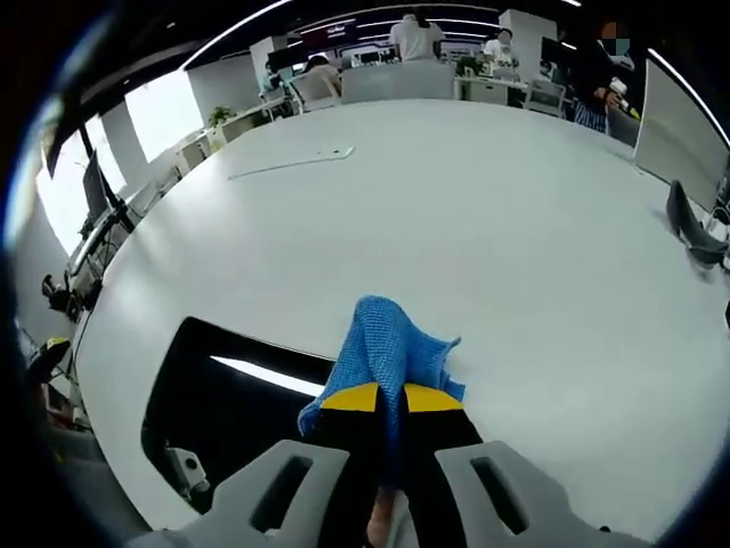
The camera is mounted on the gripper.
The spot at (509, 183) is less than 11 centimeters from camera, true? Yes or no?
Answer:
No
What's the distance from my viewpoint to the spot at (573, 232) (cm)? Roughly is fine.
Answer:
19 centimeters
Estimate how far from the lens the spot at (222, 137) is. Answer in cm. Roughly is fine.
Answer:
275 centimeters
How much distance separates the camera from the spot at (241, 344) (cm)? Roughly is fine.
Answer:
16 centimeters
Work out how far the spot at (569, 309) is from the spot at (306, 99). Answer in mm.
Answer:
2365 millimeters
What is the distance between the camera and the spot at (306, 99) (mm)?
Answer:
1664 millimeters
